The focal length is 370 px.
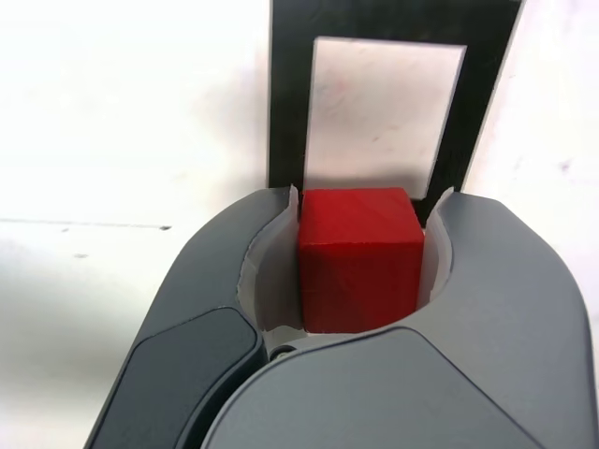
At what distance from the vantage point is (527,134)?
0.549 feet

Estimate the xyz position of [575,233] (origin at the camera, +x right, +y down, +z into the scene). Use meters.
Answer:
(0.152, 0.005, 0.197)

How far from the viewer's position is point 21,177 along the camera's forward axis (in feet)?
0.56

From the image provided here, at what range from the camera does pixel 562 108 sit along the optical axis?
16.2cm

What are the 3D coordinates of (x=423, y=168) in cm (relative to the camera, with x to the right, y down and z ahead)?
(6.1, -2.7, 17.5)

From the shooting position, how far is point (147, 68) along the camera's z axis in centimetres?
14.8

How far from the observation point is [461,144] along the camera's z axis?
169 millimetres

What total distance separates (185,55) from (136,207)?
78 mm

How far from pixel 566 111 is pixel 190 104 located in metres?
0.17

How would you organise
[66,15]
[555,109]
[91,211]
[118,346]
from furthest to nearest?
[118,346]
[91,211]
[555,109]
[66,15]

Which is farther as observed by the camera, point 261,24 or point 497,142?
point 497,142

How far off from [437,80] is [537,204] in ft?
0.29

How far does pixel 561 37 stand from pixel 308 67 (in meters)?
0.10

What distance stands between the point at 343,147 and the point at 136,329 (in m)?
0.17

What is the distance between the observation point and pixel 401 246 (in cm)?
11.8

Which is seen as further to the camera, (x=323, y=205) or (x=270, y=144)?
(x=270, y=144)

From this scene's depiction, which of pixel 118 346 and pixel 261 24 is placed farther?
pixel 118 346

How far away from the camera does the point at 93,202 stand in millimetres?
180

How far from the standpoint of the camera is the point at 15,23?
0.14 meters

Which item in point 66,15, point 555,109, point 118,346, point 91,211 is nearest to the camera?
point 66,15

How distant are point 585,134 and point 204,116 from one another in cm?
17.5

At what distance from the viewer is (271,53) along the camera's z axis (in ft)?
0.48

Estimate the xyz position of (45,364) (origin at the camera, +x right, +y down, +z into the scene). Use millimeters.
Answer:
(-168, 93, 242)
